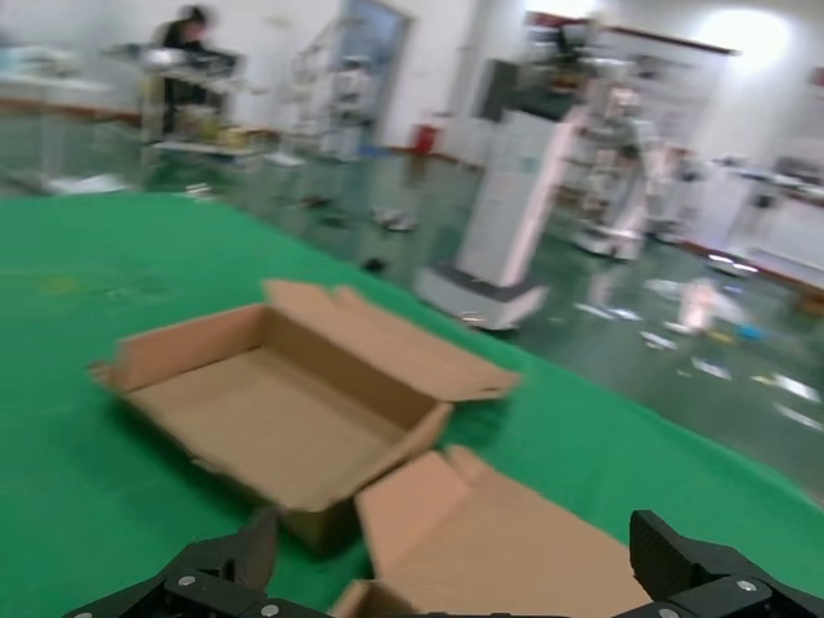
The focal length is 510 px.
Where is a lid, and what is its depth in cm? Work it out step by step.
Location: (416, 357)
Opposite edges: (270, 280), (498, 397)
Size in pixels = √((498 − 270)² + (397 − 280)²) = 256 px
Real size ≈ 31.5 cm
Depth = focal length × real size / size in pixels = 510 × 31.5 / 256 = 62.8 cm
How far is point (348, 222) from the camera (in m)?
4.200
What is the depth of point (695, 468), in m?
0.605
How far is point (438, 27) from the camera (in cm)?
568.7
